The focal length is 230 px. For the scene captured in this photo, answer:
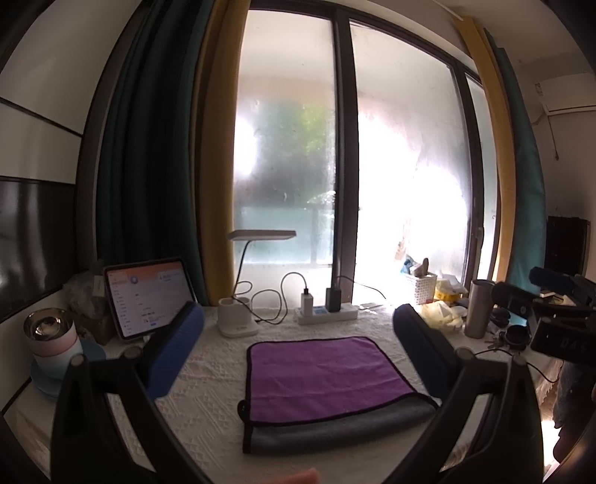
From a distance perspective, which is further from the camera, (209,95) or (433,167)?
(433,167)

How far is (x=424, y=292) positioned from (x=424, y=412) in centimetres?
50.0

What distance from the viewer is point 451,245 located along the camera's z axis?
3.284ft

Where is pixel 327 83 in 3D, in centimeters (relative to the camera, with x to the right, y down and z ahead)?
(13.1, -65.7, 77.6)

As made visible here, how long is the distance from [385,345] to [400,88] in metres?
1.067

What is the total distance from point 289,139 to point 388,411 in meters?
0.841

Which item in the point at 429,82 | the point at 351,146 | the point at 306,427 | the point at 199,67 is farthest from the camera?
the point at 429,82

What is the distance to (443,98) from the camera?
88.2 cm

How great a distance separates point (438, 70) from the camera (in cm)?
86.5

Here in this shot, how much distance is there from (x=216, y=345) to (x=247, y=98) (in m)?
0.815

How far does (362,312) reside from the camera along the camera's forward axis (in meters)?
0.696

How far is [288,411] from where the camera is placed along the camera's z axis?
0.289 meters

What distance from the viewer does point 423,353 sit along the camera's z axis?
0.075m

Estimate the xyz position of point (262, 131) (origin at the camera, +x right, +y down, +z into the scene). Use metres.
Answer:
(-0.122, -0.399, 0.752)

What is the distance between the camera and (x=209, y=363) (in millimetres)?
401

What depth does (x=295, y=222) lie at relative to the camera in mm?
825

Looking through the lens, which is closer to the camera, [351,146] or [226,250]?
[226,250]

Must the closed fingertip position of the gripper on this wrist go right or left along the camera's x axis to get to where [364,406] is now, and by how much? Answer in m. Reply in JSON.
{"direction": "right", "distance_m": 0.113}

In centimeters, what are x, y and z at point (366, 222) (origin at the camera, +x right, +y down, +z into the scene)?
(27.2, -7.5, 85.2)

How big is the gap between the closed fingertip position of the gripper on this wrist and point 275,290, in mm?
729

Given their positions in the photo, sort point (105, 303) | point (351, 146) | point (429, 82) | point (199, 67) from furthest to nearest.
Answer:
point (429, 82)
point (351, 146)
point (199, 67)
point (105, 303)

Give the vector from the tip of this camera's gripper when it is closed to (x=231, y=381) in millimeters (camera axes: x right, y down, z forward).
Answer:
(-120, 225, 225)

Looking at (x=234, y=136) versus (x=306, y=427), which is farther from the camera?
(x=234, y=136)

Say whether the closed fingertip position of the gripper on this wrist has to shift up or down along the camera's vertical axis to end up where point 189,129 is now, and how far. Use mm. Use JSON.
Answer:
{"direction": "up", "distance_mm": 338}

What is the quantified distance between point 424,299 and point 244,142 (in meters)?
0.827

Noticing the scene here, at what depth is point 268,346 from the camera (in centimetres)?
48.8

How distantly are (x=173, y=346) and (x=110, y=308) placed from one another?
1.607 ft
